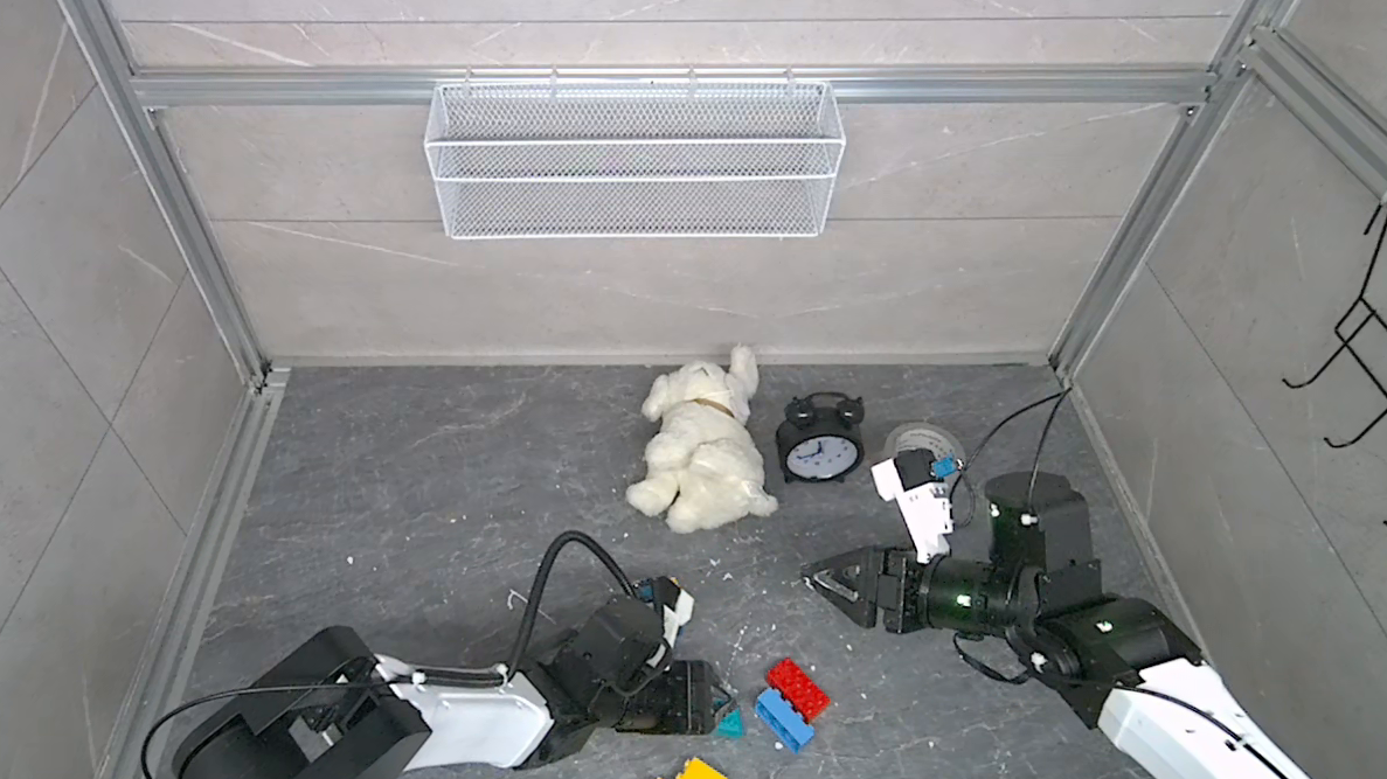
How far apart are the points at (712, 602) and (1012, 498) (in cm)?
44.5
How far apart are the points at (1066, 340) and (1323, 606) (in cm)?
50.3
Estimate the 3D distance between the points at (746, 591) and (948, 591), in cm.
35.5
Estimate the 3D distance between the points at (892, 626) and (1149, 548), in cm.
63.3
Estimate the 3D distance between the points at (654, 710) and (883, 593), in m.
0.238
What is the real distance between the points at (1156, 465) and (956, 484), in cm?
57.9
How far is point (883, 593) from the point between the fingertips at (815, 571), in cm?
8.8
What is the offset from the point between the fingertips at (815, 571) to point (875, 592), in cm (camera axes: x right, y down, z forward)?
2.8, 0.3, -8.8
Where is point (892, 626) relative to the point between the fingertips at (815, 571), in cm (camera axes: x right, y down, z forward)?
3.8, 2.7, -9.9
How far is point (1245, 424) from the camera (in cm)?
94.0
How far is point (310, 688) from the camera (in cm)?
49.5
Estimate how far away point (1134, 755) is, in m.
0.534
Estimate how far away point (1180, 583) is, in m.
1.057
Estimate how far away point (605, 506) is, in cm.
107.4
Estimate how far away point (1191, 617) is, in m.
1.031
